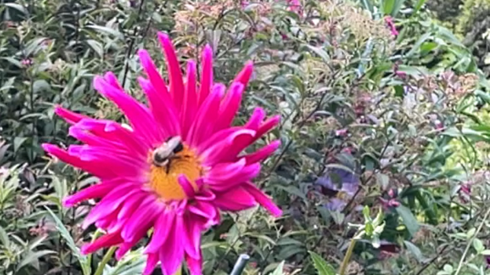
1. Camera distance of the pink dahlia flower located at (168, 160)?
0.67 m.
2. If I'm looking through this camera, how far away is the spot at (337, 24)?
1.32 m.
3. How far away does the spot at (263, 246) sit from the point where this was shot?
1.24 m.
4. How far is the spot at (327, 152) from me, looking through this camera?
1.33 m.
